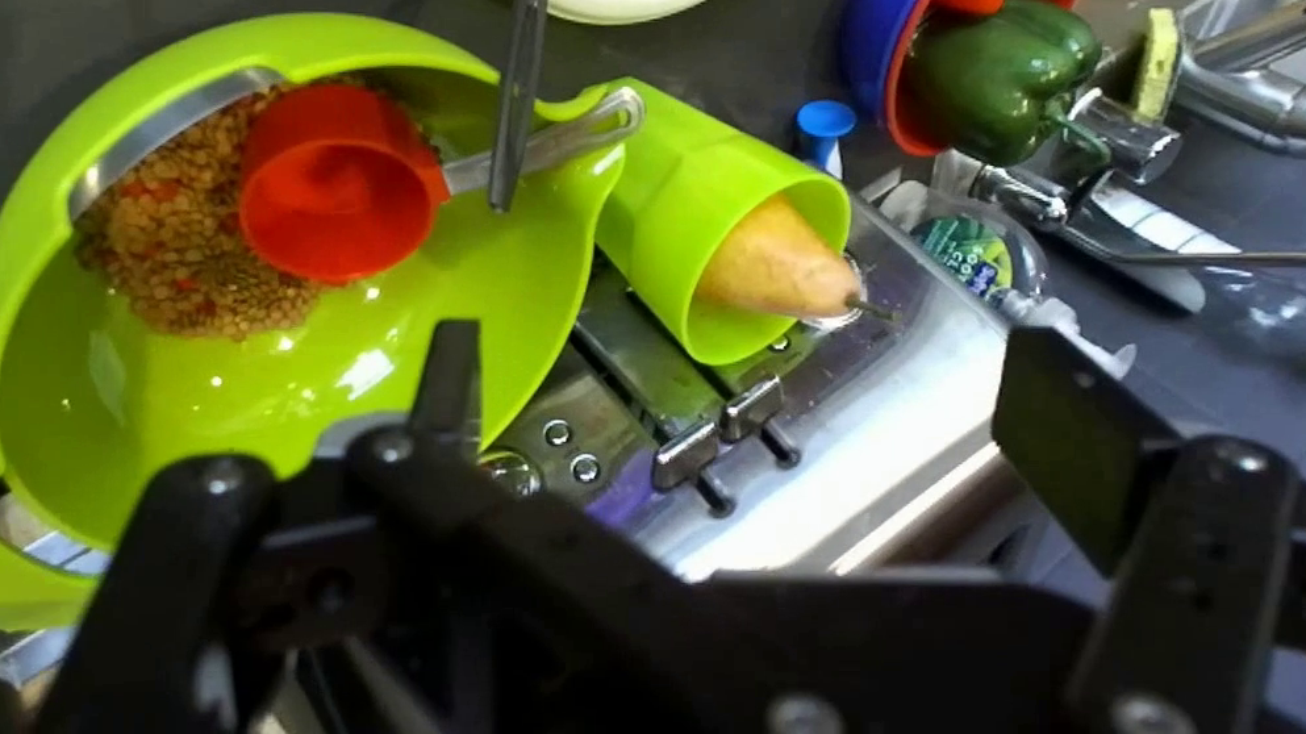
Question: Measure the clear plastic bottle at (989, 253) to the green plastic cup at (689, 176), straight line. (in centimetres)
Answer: 29.9 cm

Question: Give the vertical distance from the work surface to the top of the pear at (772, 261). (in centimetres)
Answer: 13.8 cm

